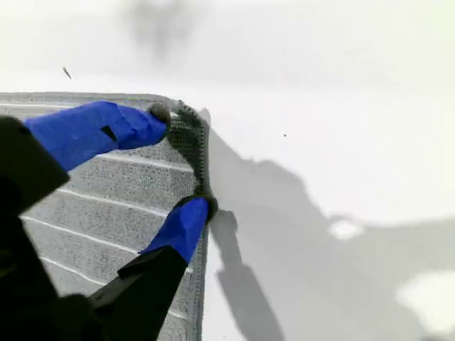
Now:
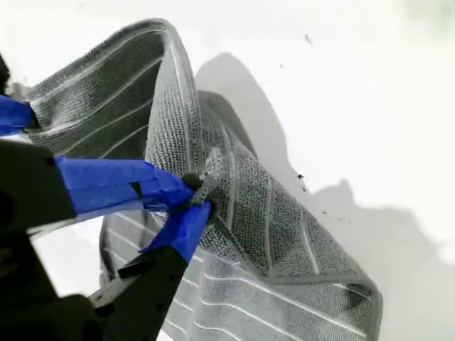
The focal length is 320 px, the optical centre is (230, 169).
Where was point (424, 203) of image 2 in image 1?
hidden
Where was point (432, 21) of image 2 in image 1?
[143, 43]
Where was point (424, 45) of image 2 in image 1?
[143, 68]
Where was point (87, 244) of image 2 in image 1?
out of view
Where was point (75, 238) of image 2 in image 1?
out of view
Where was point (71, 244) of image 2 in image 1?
out of view
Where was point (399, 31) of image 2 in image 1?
[123, 56]
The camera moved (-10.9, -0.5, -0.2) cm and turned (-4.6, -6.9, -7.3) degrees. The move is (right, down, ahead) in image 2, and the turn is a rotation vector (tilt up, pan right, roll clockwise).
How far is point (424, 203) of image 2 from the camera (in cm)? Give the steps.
In image 1: hidden, so can't triangulate
Depth by eye ≈ 17.0 cm
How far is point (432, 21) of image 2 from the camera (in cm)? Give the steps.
In image 1: (143, 43)
Lens distortion: small
Corrected for the turn = (143, 43) rotated by (4.6, 6.9, 7.3) degrees = (199, 8)
Shift in x = 199 - 432 = -233 px
Pixels from centre = 199 - 230 = -31 px
Depth = (focal length × move right - pixels from centre × move ahead) / shift = (320 × (-10.9) - (-31) × (-0.2)) / (-233) = (-3488 - 6.2) / (-233) = -3494.2 / (-233) = 15.0 cm
